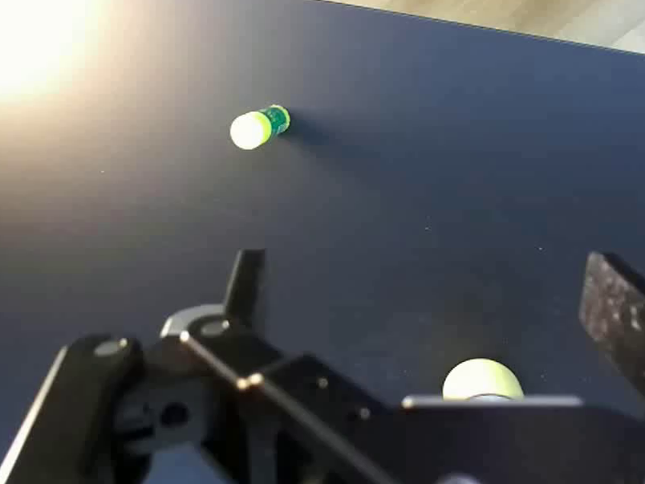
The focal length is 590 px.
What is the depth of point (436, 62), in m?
0.60
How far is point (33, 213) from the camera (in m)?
0.72
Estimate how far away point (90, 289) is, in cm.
73.8
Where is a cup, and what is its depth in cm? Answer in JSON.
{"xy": [472, 376], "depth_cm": 62.8}
